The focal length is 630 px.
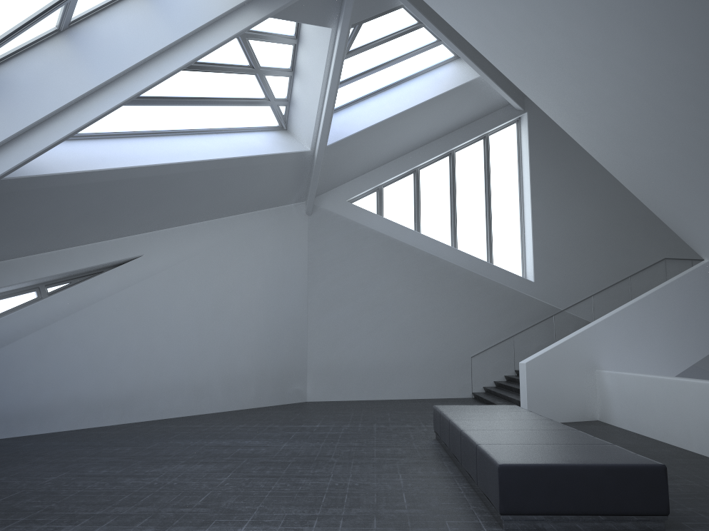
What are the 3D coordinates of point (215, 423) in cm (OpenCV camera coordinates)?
(-294, 334, 1339)

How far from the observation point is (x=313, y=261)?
19.2 meters

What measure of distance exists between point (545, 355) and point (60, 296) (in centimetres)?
997

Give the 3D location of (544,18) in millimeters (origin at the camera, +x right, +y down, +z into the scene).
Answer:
(3043, -3964, 10123)

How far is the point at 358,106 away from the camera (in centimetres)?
1862

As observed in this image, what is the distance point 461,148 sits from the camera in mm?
21507

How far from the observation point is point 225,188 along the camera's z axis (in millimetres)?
15611

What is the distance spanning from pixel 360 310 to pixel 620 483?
45.7ft

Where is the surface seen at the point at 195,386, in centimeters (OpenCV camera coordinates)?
(-379, 288, 1508)

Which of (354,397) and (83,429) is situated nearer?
(83,429)

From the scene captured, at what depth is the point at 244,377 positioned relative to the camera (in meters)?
16.5

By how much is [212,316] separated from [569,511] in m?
11.5

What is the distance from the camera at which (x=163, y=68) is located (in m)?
11.2

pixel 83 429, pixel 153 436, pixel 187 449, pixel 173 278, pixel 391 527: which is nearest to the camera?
pixel 391 527

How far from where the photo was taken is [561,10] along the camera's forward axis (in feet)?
31.1

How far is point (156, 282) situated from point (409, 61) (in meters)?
9.88

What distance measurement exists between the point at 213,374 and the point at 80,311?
3950 mm

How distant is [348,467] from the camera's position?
8.48 m

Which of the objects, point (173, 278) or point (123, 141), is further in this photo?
point (173, 278)

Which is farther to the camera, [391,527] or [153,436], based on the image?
[153,436]

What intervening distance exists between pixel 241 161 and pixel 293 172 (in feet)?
7.94

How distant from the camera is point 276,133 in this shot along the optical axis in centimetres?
1725

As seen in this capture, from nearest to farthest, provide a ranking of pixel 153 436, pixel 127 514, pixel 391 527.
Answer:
pixel 391 527
pixel 127 514
pixel 153 436
